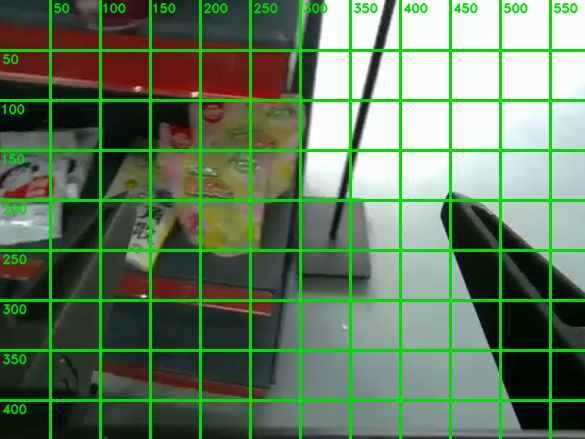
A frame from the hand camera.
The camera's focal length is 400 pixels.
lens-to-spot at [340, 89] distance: 1.69m
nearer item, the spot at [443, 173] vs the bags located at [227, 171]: The bags located at [227, 171]
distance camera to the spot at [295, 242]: 1.26m
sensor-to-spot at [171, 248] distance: 0.66m
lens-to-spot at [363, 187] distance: 1.45m
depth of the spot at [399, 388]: 1.09m
